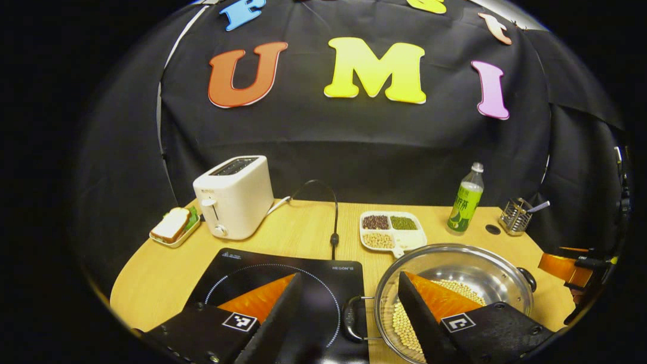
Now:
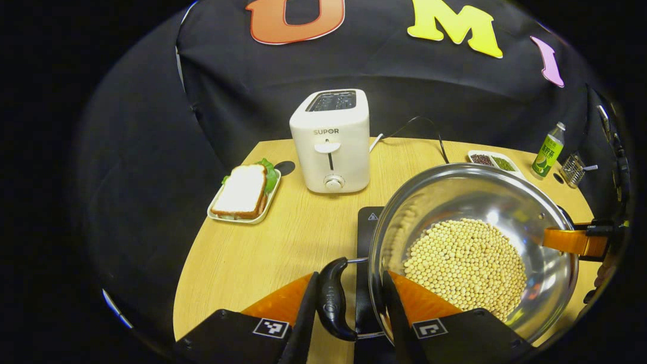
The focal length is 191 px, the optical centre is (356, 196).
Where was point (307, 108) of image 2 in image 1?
[214, 171]
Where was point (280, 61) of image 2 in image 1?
[223, 126]
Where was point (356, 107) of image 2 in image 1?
[236, 173]
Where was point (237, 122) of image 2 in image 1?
[193, 172]
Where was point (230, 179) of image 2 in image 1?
[168, 215]
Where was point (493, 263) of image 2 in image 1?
hidden
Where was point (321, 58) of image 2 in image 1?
[251, 125]
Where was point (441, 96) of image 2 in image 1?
[354, 157]
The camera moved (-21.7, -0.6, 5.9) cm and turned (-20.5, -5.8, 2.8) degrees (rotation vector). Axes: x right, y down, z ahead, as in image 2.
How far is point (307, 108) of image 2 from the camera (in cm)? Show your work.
In image 1: (214, 171)
Lens distortion: too large to triangulate
Estimated depth ≈ 26.8 cm
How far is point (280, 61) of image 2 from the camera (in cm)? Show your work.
In image 1: (223, 126)
Lens distortion: too large to triangulate
Estimated depth ≈ 35.3 cm
